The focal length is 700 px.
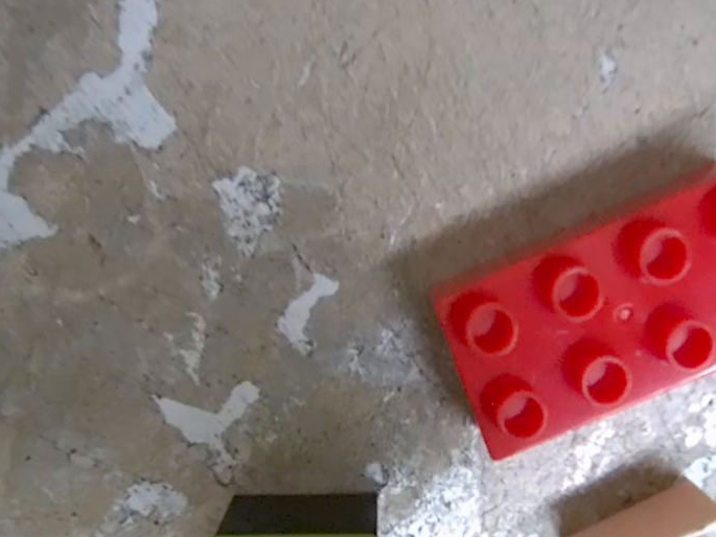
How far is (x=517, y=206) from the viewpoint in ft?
0.476

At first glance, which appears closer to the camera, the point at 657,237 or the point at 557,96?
the point at 657,237

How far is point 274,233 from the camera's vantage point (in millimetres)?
147

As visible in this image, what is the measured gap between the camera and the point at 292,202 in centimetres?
14.6

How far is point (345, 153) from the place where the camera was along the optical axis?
145mm

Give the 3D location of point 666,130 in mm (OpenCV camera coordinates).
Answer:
(62, -25, 143)

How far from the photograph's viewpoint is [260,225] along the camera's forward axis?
0.147 m

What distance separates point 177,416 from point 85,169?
0.050m

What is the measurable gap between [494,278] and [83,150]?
0.084m

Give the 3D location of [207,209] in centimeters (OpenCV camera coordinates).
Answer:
(-3.0, -1.0, 14.7)

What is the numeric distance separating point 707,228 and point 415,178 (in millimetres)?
55

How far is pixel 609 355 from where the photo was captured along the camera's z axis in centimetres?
12.3

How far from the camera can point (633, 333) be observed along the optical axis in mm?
126

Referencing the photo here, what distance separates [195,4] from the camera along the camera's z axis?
0.144 meters

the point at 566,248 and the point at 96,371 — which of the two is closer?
the point at 566,248

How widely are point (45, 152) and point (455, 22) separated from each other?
0.083 m

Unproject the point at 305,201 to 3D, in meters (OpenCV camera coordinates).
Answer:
(-0.010, -0.012, 0.146)

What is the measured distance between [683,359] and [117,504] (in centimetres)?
12.0

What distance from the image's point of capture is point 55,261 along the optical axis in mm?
149

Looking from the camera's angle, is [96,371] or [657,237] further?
[96,371]
